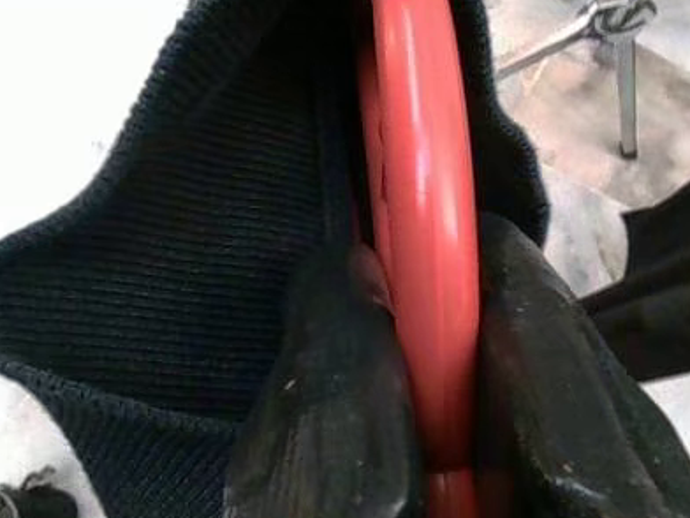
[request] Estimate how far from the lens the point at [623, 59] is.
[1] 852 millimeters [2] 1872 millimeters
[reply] [1]
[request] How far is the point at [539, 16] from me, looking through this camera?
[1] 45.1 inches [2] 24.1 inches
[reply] [1]
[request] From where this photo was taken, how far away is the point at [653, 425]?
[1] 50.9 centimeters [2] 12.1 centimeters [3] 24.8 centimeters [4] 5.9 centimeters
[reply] [4]
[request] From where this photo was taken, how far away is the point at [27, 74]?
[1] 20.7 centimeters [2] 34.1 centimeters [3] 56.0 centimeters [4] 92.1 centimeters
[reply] [4]
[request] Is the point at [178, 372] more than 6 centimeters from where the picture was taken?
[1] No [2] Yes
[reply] [2]
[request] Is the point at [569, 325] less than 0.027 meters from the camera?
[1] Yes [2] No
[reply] [2]
